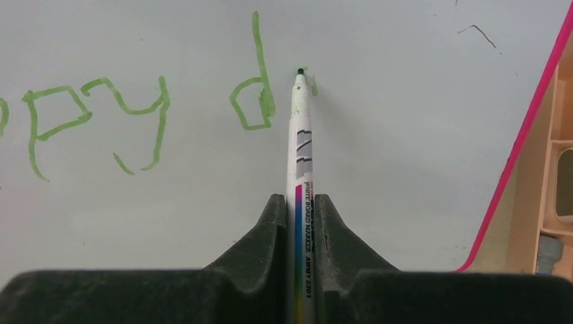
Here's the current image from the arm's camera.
Farther one, the white whiteboard marker near (299, 148) or pixel (399, 61)?
Answer:
Pixel (399, 61)
By what amount is pixel (138, 60) deeper than pixel (394, 308)? Report lengths in cm.
Answer:
14.9 cm
I need to know if pixel (434, 81) is closer than 30 cm to the camera. Yes or no?
Answer:
Yes
Pixel (523, 117): more than 8.8 cm from the lens or not? Yes or no?
Answer:
Yes
